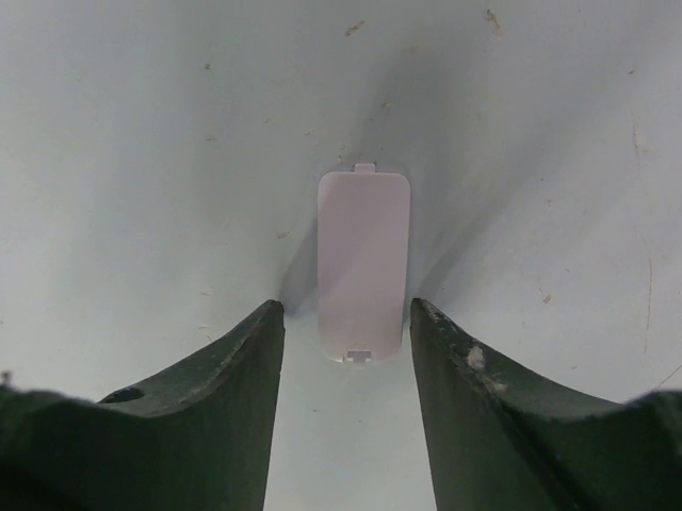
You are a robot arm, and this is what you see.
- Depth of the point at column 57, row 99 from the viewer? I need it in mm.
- 134 millimeters
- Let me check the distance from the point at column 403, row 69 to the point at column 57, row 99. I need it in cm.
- 10.1 centimeters
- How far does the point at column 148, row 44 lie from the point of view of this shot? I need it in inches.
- 5.0 inches
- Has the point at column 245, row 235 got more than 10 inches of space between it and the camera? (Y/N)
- N
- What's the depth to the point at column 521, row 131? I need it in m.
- 0.129 meters
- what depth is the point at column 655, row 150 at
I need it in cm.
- 12.8 centimeters
